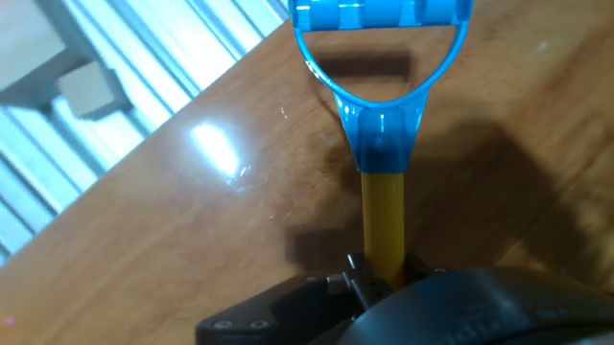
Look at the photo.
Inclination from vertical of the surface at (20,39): 86°
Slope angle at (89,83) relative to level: 4°
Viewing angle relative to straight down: 5°
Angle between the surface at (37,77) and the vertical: 3°
